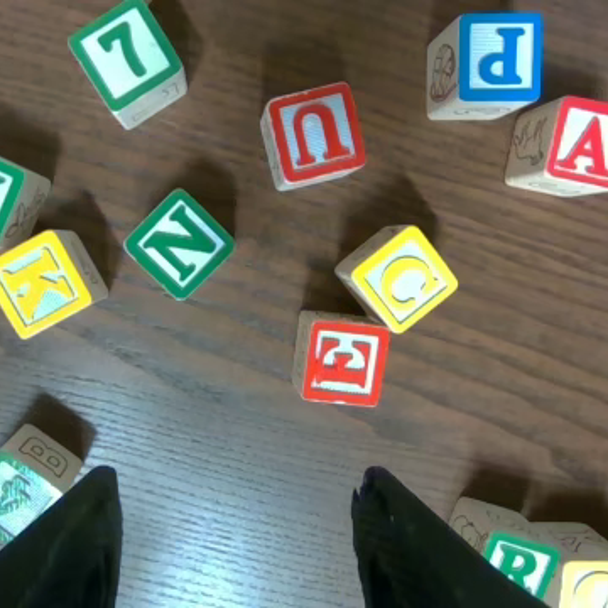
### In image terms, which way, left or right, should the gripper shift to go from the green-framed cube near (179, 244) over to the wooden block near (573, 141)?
Right

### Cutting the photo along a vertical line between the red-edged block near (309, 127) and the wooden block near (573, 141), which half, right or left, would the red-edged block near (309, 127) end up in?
Left

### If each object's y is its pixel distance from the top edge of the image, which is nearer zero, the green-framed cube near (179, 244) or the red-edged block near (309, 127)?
The red-edged block

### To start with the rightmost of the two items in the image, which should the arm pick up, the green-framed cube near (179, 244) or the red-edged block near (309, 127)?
The red-edged block

